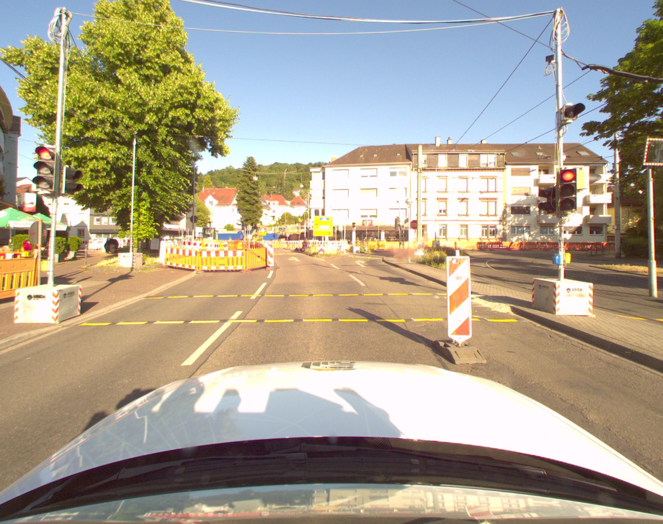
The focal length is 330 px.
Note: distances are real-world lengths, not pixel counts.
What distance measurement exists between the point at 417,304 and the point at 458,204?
43.6 metres

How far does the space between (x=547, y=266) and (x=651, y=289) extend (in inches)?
359

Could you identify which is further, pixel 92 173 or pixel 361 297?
pixel 92 173

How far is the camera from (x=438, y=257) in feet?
57.9

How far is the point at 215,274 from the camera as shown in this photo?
1472 centimetres

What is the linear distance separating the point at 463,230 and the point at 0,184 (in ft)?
164

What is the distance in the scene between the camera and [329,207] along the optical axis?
4944 centimetres

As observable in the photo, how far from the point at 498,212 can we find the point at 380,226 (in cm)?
1670

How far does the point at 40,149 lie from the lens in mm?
5834

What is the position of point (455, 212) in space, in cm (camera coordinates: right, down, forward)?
(1770, -708, 4722)

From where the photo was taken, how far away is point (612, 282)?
12.9 m

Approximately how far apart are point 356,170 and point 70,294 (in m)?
45.1

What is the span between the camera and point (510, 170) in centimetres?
4658

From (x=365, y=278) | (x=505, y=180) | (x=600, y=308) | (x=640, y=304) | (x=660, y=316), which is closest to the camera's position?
(x=660, y=316)

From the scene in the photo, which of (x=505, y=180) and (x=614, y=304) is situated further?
(x=505, y=180)

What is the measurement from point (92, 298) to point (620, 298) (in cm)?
1432

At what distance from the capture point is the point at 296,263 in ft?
67.4

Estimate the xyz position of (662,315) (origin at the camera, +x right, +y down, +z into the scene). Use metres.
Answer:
(7.08, 1.10, 7.35)

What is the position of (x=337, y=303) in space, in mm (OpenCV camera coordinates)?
(122, 936, 7697)

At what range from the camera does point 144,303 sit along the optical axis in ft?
26.3

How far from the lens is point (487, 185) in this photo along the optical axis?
46942 mm

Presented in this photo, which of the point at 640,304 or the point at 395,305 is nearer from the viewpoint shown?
the point at 395,305

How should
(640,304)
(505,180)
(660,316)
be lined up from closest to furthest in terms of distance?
(660,316)
(640,304)
(505,180)
